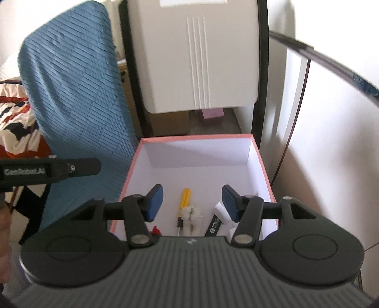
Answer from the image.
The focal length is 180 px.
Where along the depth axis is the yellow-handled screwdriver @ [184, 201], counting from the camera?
Looking through the camera, the yellow-handled screwdriver @ [184, 201] is about 16.2 inches away.
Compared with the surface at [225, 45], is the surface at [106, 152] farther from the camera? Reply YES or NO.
YES
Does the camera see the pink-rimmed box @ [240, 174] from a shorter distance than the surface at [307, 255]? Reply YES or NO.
NO
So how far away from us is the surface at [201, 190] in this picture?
The surface at [201, 190] appears at a camera distance of 17.4 inches.
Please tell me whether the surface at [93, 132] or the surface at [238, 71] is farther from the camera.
Between the surface at [93, 132] and the surface at [238, 71], the more distant from the lens is the surface at [93, 132].
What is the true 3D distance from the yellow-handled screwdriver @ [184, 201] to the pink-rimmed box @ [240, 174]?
Taking depth into account, the yellow-handled screwdriver @ [184, 201] and the pink-rimmed box @ [240, 174] are 6.7 inches apart.
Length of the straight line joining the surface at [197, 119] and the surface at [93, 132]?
From the surface at [197, 119] to the surface at [93, 132] it is 32.3 inches.
